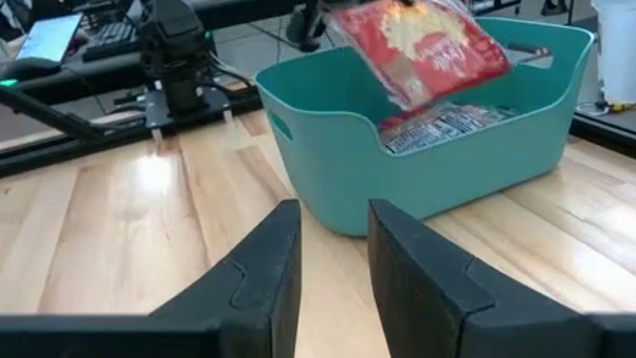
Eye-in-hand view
How far past the fingertips, in the pointing direction, is the teal basket located at (413, 183)?
1) 1942 mm
2) 456 mm
3) 221 mm
4) 940 mm
-> 3)
Does the end effector need a leftward or rightward shift to align with the teal basket located at (413, 183)?
1) right
2) left
-> 1)
